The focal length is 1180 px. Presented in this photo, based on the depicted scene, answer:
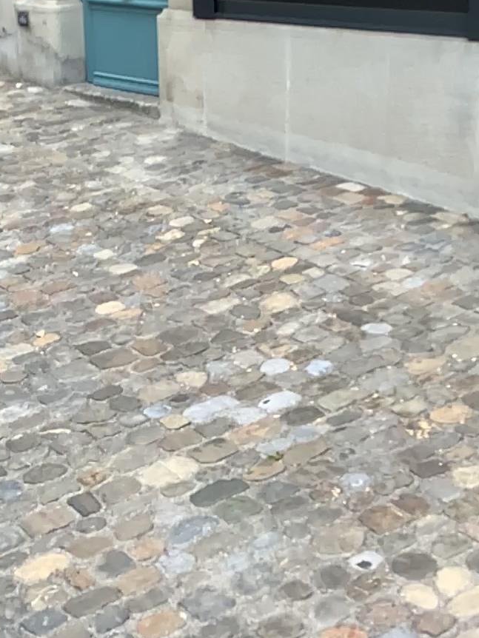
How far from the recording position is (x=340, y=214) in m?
4.65

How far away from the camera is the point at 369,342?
11.7 ft

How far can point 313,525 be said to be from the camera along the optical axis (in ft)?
8.91

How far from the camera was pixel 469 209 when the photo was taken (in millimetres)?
4527

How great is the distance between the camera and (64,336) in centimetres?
361

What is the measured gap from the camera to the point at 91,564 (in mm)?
2574

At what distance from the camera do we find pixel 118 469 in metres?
2.92

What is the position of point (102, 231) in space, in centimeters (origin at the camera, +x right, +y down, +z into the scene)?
(-52, -34, 447)

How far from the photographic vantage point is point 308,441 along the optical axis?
3.04 m

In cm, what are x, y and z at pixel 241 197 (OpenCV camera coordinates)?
(1, -50, 484)

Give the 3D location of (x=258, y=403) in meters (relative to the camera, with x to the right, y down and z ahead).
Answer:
(0.05, 0.23, 3.23)

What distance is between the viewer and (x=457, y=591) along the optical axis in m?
2.49
